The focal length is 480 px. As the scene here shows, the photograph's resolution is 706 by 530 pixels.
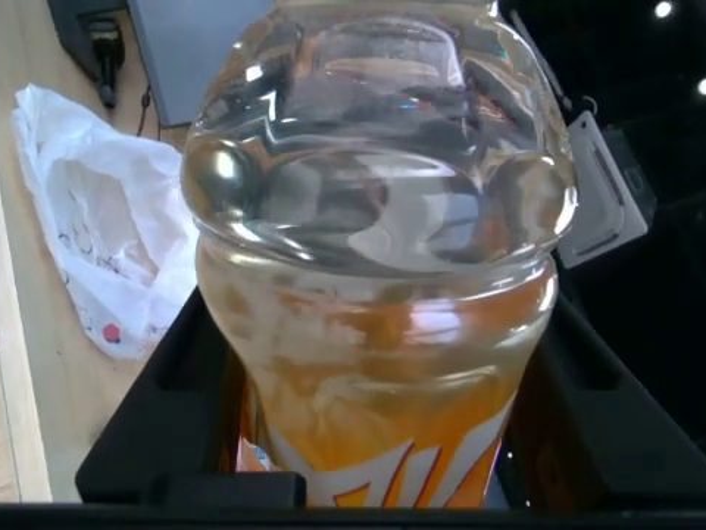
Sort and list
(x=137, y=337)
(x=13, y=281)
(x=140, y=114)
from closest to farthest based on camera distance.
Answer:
1. (x=13, y=281)
2. (x=137, y=337)
3. (x=140, y=114)

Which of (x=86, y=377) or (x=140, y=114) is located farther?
(x=140, y=114)

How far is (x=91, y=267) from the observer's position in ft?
1.378

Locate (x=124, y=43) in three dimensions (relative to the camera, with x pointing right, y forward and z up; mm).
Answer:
(-431, 893, 417)

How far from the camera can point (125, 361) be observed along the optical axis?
1.710 feet

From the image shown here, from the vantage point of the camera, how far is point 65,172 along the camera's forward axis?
19.42 inches

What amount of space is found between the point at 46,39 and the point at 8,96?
0.871 ft

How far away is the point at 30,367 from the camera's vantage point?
0.321 meters

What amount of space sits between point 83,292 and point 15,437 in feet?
0.485

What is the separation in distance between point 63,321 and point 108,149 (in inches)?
9.80

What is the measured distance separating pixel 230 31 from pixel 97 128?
45.7cm

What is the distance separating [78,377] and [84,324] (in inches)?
2.34

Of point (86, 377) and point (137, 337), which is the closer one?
point (86, 377)

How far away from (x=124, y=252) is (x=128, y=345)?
20.0cm

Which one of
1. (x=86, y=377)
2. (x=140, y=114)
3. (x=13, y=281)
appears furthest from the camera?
(x=140, y=114)

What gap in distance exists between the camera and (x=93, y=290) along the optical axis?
1.400 feet

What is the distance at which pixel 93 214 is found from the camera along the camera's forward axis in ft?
1.927

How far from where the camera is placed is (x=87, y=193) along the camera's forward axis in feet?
1.889

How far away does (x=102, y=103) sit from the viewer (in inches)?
33.45

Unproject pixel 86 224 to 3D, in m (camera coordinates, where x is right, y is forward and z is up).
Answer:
(-0.311, 0.553, 0.047)

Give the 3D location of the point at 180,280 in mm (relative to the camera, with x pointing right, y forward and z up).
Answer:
(-231, 639, -21)

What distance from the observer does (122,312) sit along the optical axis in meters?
0.455
